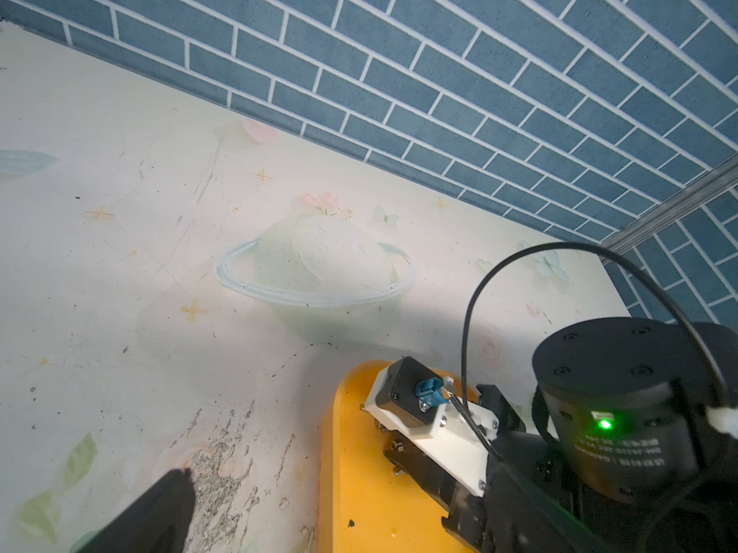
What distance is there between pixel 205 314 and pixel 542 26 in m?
0.55

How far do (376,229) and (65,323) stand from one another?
36.8 centimetres

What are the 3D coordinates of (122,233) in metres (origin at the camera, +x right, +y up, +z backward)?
(-0.247, 0.041, -0.291)

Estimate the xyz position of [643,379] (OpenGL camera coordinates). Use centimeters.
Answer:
(10.5, -3.8, -12.9)

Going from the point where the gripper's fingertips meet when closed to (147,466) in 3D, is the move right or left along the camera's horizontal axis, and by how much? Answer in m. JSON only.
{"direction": "left", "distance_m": 0.156}

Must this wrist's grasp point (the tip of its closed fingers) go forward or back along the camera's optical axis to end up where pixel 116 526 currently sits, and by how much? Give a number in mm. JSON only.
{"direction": "back", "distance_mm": 30}

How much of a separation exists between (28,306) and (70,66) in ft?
1.06

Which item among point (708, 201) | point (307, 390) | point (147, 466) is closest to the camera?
point (147, 466)

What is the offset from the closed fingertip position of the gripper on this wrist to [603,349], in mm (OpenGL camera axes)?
(114, 25, -58)

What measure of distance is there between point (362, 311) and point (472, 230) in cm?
32.2

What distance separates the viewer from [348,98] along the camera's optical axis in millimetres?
505

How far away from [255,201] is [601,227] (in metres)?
0.79

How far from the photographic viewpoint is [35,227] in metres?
0.26

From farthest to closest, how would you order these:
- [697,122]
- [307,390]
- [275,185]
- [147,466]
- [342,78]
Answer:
[697,122] > [342,78] > [275,185] > [307,390] > [147,466]

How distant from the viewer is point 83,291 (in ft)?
0.81

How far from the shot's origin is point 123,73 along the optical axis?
1.328 feet

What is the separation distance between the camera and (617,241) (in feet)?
2.63

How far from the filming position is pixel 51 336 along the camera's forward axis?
22.2cm

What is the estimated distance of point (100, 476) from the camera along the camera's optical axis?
0.636 feet

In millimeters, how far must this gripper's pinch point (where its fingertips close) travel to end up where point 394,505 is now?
232

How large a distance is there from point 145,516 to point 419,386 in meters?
0.15

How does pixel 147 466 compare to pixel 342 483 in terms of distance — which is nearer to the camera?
pixel 147 466

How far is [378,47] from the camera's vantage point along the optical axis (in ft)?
1.50

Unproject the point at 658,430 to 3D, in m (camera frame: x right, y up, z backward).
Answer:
(0.108, -0.055, -0.125)

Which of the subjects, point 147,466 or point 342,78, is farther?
point 342,78

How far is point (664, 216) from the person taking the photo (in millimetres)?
735

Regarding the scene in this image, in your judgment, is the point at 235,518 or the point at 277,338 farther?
the point at 277,338
